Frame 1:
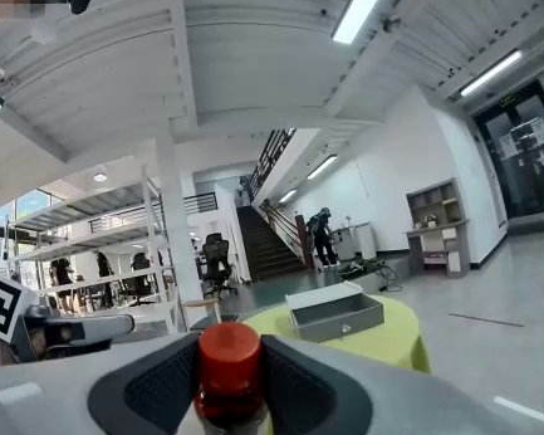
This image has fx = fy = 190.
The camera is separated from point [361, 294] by 0.57 m.
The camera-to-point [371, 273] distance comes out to 2.63 m.
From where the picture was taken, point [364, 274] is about 2.63 m away.
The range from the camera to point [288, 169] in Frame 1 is 4.53 m.
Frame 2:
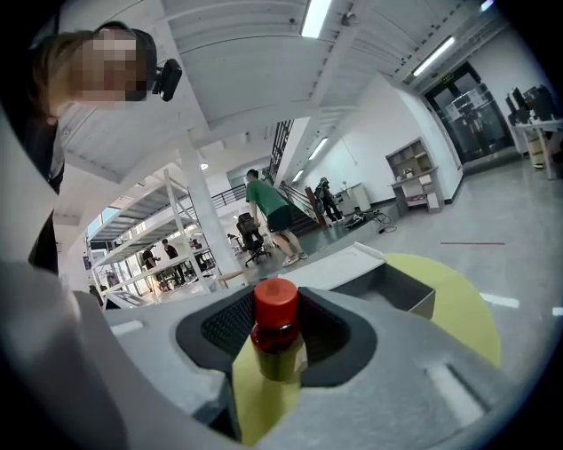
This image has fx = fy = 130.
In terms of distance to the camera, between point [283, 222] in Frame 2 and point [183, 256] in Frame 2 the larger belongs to point [283, 222] in Frame 2.
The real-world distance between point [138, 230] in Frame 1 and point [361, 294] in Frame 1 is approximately 1.88 m.
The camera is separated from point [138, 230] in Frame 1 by 1.58 m.
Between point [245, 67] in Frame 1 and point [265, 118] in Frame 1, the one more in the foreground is point [245, 67] in Frame 1.
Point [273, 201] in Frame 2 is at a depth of 1.85 m.
